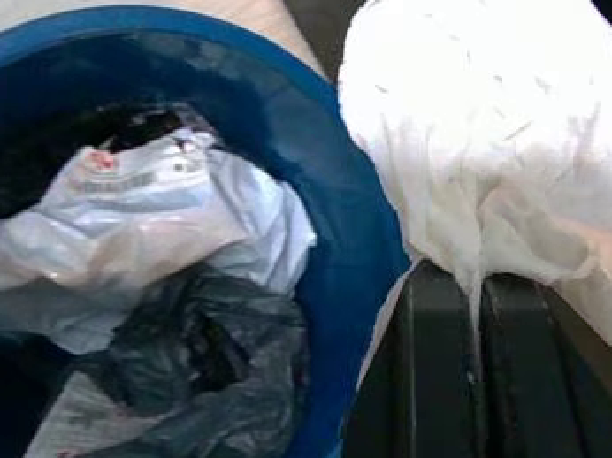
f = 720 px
**How far is the black plastic bag located at (175, 421) from me, looking through this camera? (in cm) Round it. Digits only.**
46

**What distance is there between the black plastic bag located at (175, 421) and the crumpled white tissue located at (497, 122)? (in cm) Round it. Digits only.**
39

**Between the point at (165, 133) and the point at (282, 115), what's the distance? (in cm) Round it. Digits only.**
9

**Tell me how far into the scene the point at (405, 405) sits, measured from the camera. (in cm) Round it. Digits only.**
7

**Find the distance between the point at (282, 115) and the camera. (in cm) Round it. Digits only.**
48

**Is the distance from the camera to the point at (165, 133) smaller than the distance from the camera to the crumpled white tissue located at (497, 122)? (Y/N)**
N

**How far does the camera sit from the point at (545, 149)? (in cm) Round it. Digits only.**
11

**Please determine whether the point at (147, 292) is closer to the camera than the point at (121, 29). (Y/N)**
N

